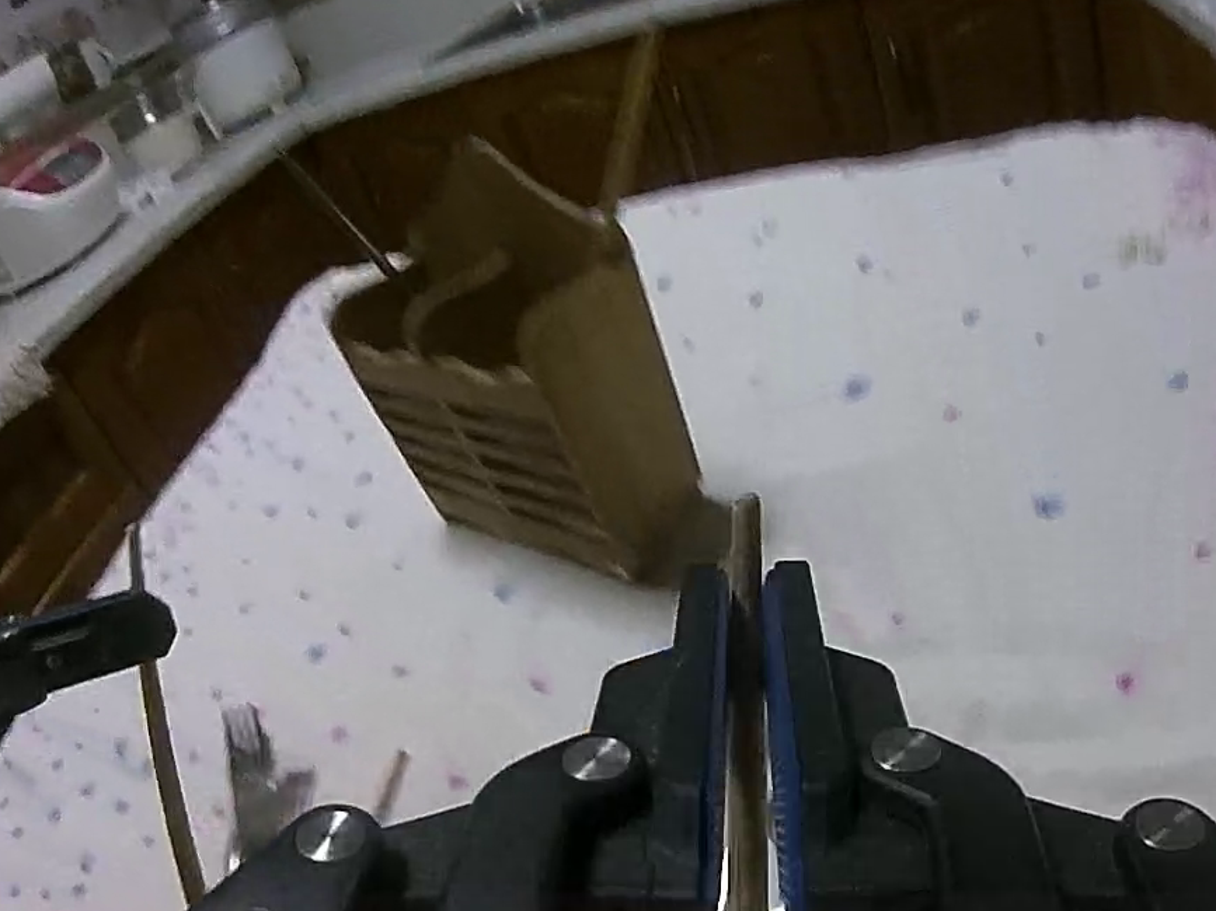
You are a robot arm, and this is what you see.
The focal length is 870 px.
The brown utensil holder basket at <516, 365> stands 160 mm high.
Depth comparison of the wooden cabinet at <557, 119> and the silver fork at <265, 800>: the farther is the wooden cabinet.
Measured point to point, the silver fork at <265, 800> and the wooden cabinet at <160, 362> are 1087 mm apart.
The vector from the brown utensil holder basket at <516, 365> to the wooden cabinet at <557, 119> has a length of 1137 mm.
